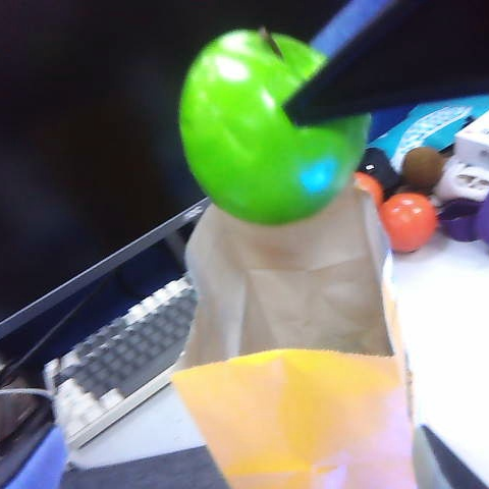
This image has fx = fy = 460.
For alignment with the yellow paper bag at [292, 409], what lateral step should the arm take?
Right: 0.5 inches.

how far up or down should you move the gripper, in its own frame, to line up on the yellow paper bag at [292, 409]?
Down: 3.2 inches.

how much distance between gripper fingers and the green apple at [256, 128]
About 4.2 inches.

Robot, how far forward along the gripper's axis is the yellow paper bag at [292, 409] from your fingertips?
About 3.1 inches.

